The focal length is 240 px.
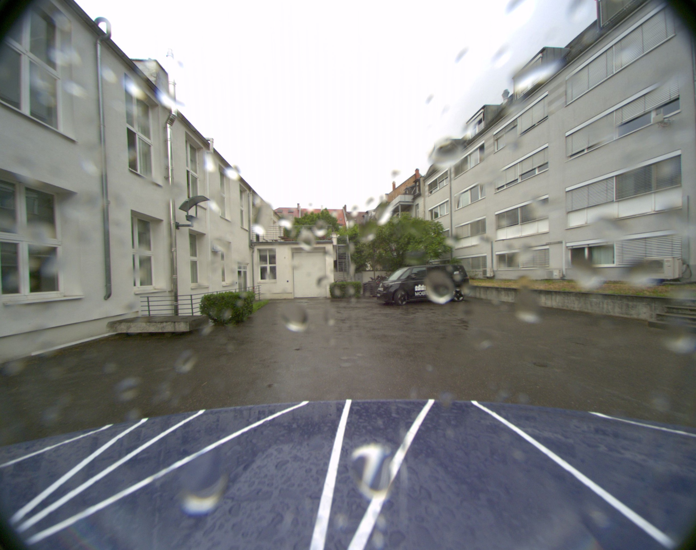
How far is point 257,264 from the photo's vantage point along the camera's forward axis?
17178 mm

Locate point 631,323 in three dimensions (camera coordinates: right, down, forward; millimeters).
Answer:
(7949, 1278, 6872)

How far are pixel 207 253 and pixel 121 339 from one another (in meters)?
6.06

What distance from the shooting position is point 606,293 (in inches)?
328

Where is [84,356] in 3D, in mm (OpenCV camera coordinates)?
(-5565, 1648, 5130)

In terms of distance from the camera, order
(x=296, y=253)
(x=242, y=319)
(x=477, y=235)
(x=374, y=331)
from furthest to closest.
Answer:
(x=477, y=235) → (x=296, y=253) → (x=242, y=319) → (x=374, y=331)

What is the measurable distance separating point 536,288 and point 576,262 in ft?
19.5

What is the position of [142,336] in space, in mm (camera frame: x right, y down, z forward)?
(-4945, 1392, 5846)

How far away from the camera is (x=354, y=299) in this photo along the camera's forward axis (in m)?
15.4

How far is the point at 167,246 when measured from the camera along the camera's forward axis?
857cm

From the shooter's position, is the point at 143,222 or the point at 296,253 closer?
the point at 143,222

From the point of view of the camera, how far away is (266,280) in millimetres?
20763

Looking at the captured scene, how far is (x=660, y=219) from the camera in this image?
1004cm

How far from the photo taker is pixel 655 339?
555 cm

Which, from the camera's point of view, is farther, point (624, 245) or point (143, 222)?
point (624, 245)

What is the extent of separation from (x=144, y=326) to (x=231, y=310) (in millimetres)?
1999

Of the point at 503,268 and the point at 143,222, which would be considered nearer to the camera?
the point at 143,222

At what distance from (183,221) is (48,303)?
199 inches

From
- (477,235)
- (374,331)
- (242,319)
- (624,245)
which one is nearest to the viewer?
(374,331)

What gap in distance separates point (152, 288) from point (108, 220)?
272cm

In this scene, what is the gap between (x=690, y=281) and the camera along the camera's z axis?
367 inches

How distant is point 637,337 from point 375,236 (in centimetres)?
2046

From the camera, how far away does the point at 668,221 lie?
982cm
